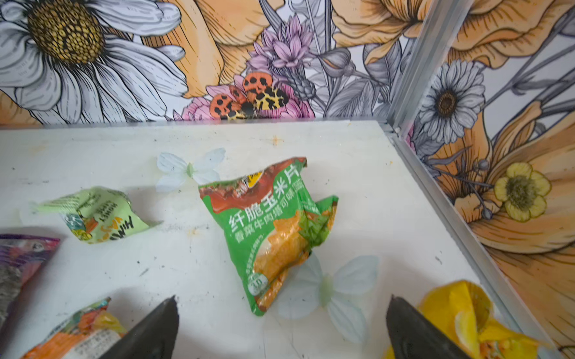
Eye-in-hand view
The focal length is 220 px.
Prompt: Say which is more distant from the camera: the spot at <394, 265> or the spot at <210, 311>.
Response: the spot at <394, 265>

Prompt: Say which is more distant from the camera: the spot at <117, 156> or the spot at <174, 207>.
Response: the spot at <117, 156>

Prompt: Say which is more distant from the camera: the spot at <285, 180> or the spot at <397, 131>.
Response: the spot at <397, 131>

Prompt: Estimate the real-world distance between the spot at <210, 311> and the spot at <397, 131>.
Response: ~45.1 centimeters

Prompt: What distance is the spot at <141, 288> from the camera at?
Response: ~21.1 centimeters

